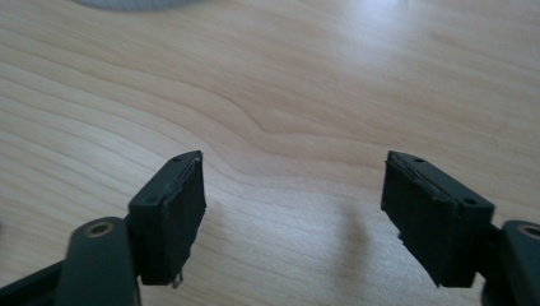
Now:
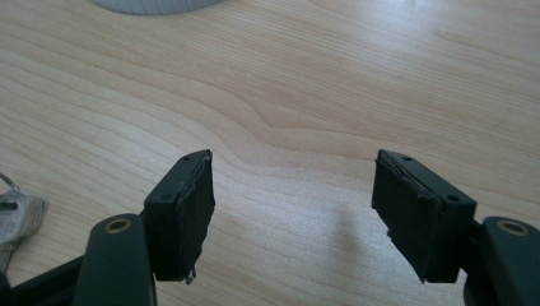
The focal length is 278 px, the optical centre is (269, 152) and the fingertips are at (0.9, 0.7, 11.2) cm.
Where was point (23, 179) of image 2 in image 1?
out of view
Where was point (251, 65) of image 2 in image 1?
[241, 66]
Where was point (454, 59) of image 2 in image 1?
[450, 62]
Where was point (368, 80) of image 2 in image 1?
[366, 83]
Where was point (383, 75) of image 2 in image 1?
[382, 78]
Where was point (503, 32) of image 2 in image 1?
[496, 36]
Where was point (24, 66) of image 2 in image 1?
out of view
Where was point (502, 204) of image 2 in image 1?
[512, 211]
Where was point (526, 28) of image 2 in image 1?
[518, 33]
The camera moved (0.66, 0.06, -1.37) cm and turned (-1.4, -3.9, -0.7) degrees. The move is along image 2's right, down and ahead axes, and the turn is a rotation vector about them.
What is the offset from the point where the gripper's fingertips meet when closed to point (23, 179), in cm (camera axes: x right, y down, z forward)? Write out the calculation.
Same point in image 1: out of view, so can't triangulate
Depth ≈ 14.0 cm
Right of the camera = (x - centre x) · depth / focal length = (23 - 269) · 14.0 / 278 = -12.4 cm
Down from the camera = (y - centre y) · depth / focal length = (179 - 152) · 14.0 / 278 = 1.4 cm
Offset = (right, down, depth) - fingertips = (-12.4, 1.4, 14.0) - (0.9, 0.7, 11.2) = (-13.3, 0.7, 2.8) cm
Between the fingers? no
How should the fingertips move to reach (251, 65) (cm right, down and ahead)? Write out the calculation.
Same point in image 1: (241, 66)
Lens distortion: small
Without the rotation = (241, 66) rotated by (1.4, 3.9, 0.7) degrees = (261, 59)
Parallax in x = 261 - 251 = 10 px
Pixels from centre = 261 - 269 = -8 px
Depth = (focal length · move right - pixels from centre · move ahead) / parallax = (278 · 0.66 - (-8) · (-1.37)) / 10 = (183.48 - 10.96) / 10 = 172.52 / 10 = 17.3 cm
Right of the camera = (x - centre x) · depth / focal length = (251 - 269) · 17.3 / 278 = -1.1 cm
Down from the camera = (y - centre y) · depth / focal length = (65 - 152) · 17.3 / 278 = -5.4 cm
Offset = (right, down, depth) - fingertips = (-1.1, -5.4, 17.3) - (0.9, 0.7, 11.2) = (-2.0, -6.1, 6.1) cm
Between the fingers? no
